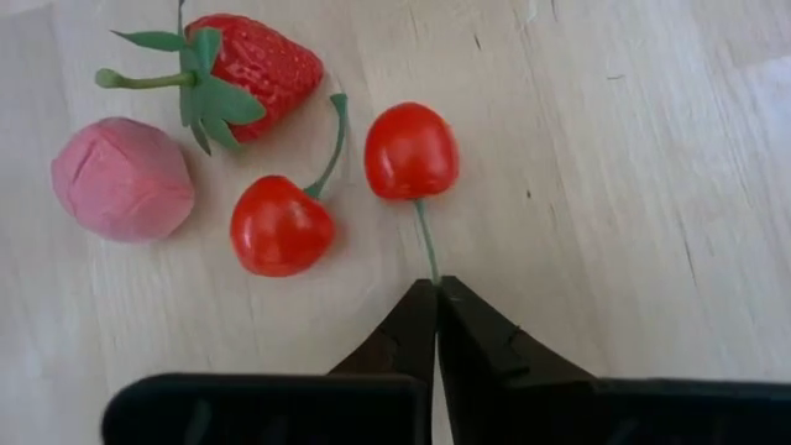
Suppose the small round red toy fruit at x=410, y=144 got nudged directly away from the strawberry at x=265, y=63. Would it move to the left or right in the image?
Right.
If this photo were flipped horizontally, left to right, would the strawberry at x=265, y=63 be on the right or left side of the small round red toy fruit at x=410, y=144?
Right.
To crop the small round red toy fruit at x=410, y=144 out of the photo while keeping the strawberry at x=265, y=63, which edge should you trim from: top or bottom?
Bottom.
